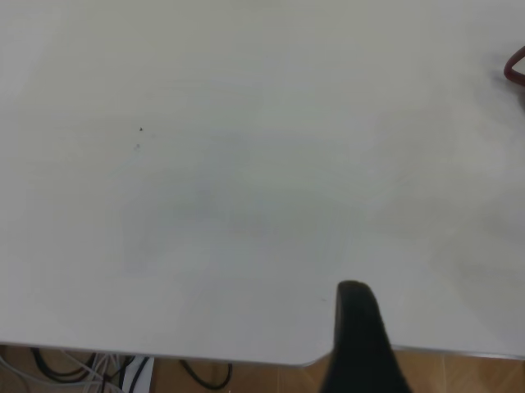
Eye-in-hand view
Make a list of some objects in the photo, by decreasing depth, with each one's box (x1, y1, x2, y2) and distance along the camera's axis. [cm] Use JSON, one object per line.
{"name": "black cable", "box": [108, 356, 135, 389], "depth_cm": 138.8}
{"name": "black cable", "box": [30, 348, 96, 383], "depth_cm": 138.1}

